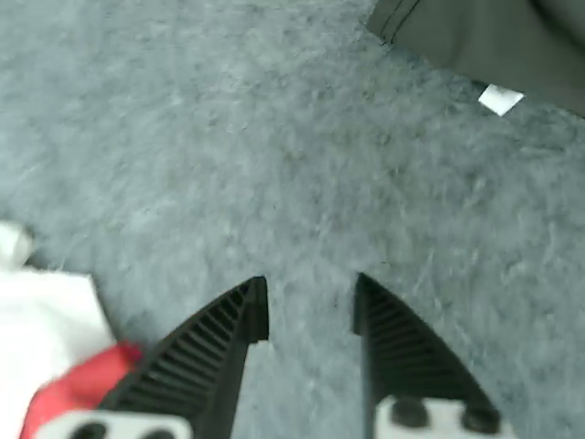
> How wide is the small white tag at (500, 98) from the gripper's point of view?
0.7 in.
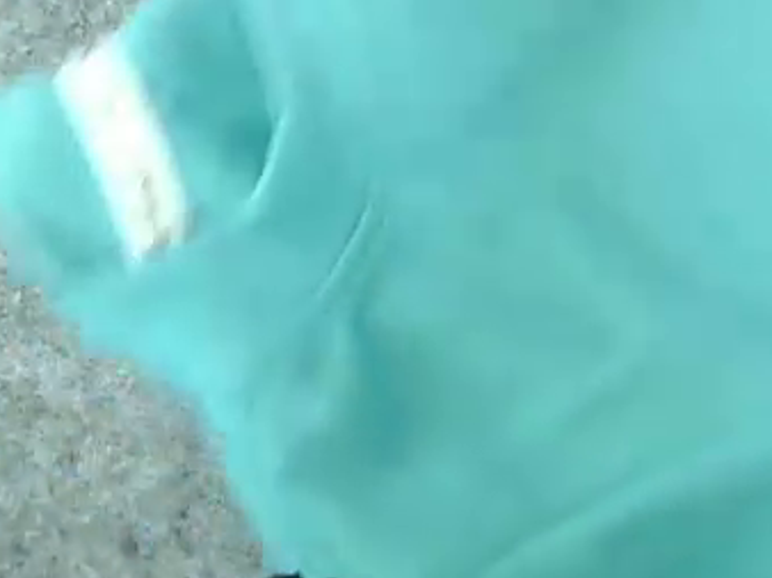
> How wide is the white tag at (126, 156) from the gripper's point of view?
0.6 in.
